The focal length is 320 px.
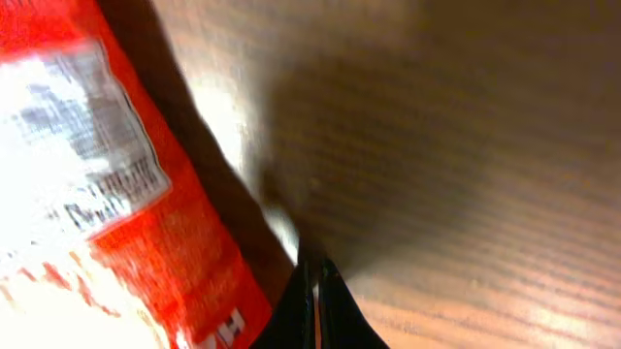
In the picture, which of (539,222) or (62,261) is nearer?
(62,261)

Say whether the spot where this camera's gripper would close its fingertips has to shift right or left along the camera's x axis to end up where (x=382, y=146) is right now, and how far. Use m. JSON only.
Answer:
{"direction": "right", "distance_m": 0.019}

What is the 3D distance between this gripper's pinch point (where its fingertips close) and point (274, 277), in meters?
0.011

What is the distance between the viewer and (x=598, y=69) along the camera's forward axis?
0.228ft

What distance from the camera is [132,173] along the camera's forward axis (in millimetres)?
67

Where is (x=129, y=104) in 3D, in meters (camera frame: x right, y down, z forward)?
(-0.038, -0.015, 0.067)

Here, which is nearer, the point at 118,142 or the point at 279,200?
the point at 118,142

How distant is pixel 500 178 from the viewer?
0.081 meters

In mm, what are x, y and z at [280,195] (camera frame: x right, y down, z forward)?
(-7, 6, 86)

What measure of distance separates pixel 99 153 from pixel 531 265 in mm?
116

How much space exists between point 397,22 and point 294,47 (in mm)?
23

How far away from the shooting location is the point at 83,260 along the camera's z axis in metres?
0.063

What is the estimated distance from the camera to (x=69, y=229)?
2.43 inches

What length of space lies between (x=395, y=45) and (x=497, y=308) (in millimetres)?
88

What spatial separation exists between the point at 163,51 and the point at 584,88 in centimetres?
9.6

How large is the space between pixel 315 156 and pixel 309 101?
1.4 centimetres

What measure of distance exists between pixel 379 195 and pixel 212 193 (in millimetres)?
45

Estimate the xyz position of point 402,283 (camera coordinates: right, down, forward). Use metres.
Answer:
(0.029, 0.034, 0.097)

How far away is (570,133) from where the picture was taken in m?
0.076

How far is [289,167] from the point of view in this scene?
8.2 cm

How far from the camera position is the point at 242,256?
0.294ft

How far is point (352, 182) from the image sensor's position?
0.083 metres

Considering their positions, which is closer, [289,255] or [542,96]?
[542,96]

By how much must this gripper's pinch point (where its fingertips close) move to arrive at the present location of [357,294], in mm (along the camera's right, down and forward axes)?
(16, 4, 5)
